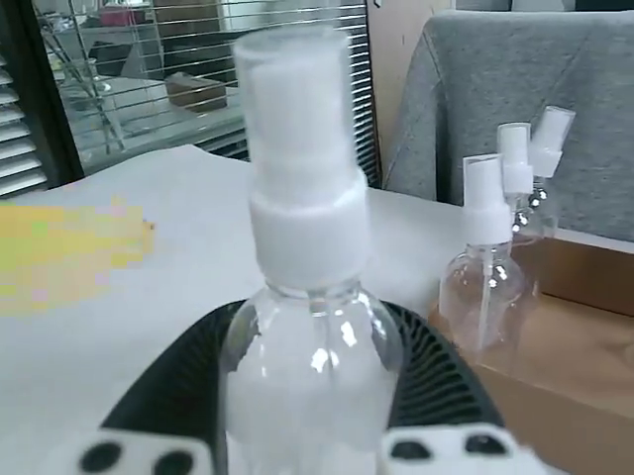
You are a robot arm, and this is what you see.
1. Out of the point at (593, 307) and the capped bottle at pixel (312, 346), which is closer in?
capped bottle at pixel (312, 346)
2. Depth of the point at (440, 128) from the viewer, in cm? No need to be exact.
48
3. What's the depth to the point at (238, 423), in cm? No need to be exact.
10
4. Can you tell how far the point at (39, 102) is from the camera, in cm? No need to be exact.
58
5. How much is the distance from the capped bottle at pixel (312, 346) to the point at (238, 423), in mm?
24
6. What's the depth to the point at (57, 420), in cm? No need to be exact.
27
